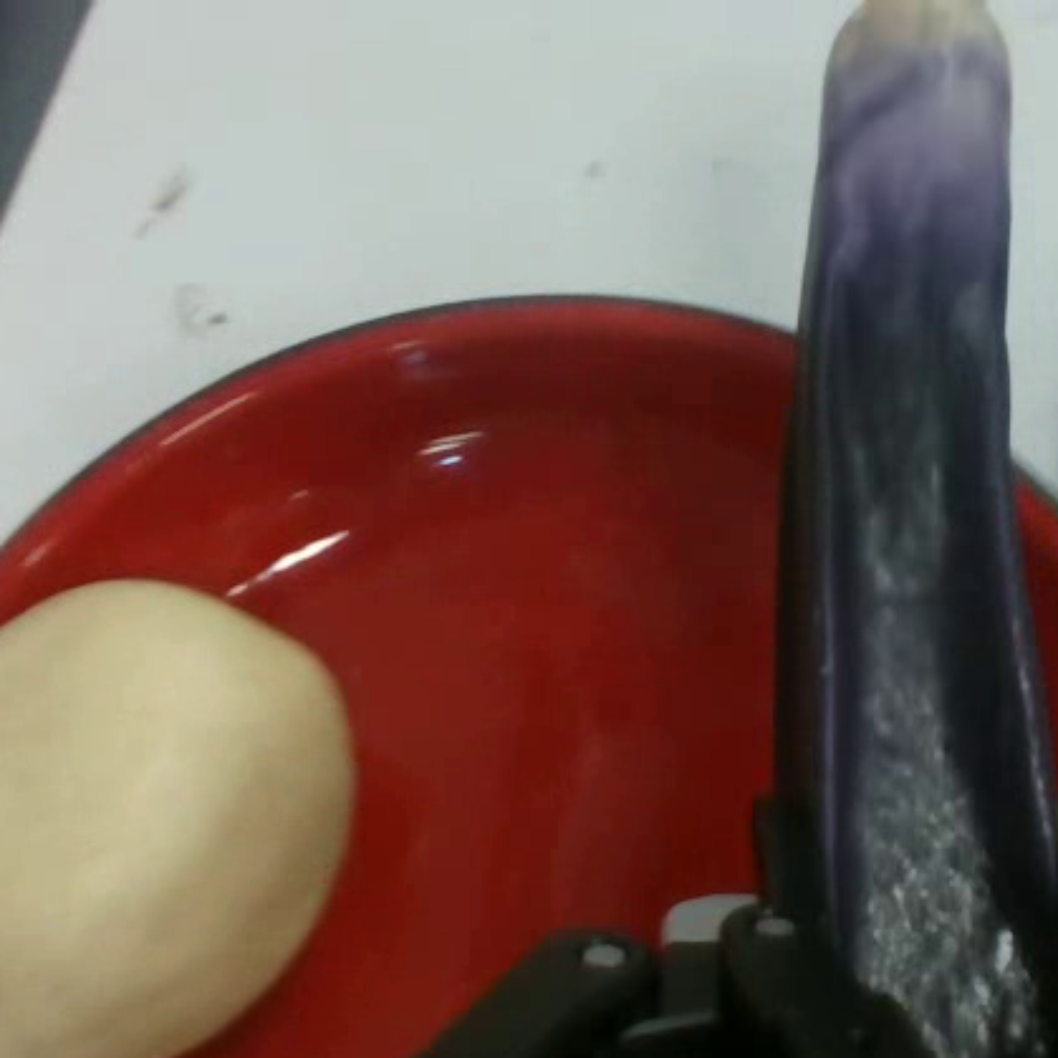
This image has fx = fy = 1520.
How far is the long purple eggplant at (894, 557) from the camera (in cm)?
19.4
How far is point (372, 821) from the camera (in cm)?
29.7
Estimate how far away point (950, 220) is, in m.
0.210
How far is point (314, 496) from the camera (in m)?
0.313
